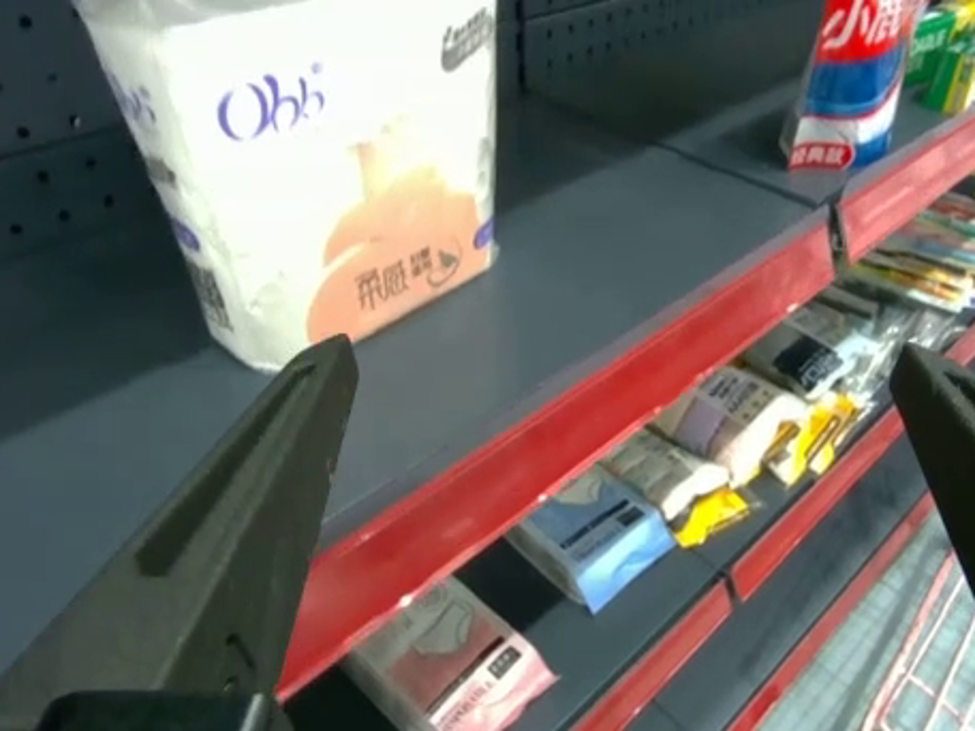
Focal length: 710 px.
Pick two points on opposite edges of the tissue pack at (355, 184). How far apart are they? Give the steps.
Physical size ≈ 15.2 cm
Opposite edges: (155, 184), (490, 184)
Size in the image = 490 - 155 = 335 px
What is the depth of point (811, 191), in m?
0.47
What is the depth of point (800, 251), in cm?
44.3
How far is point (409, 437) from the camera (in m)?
0.31
